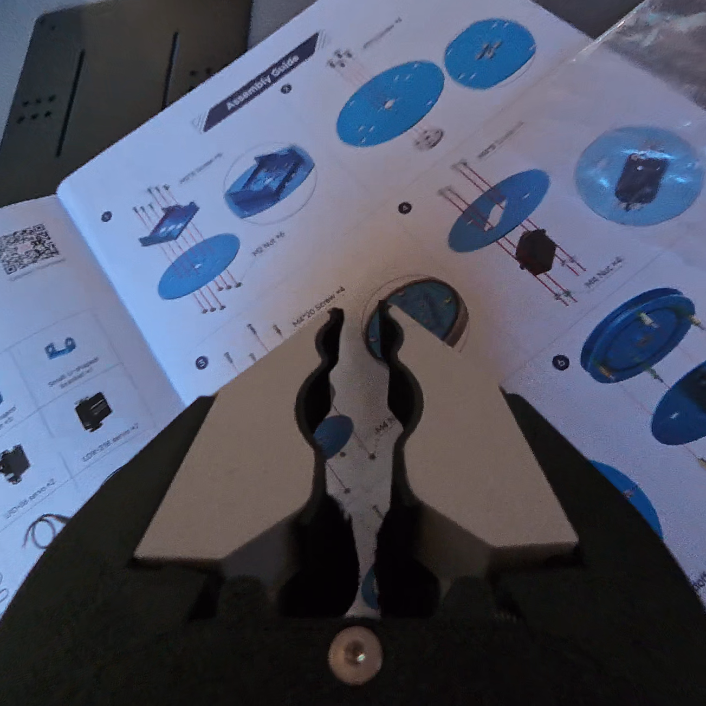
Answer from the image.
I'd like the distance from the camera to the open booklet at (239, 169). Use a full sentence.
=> From the viewpoint of this photo, the open booklet at (239, 169) is 189 mm away.
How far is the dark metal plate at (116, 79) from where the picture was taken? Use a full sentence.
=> From where the picture was taken, the dark metal plate at (116, 79) is about 223 mm away.
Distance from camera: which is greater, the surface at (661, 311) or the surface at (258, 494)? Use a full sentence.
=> Comparing the surface at (661, 311) with the surface at (258, 494), the object at greater depth is the surface at (661, 311).
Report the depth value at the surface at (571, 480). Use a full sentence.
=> Seen from the camera, the surface at (571, 480) lies at a depth of 75 mm.
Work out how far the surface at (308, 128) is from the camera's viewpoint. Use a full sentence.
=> In camera coordinates, the surface at (308, 128) has a depth of 188 mm.
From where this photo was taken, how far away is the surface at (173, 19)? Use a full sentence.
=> Judging by eye, the surface at (173, 19) is 226 mm from the camera.
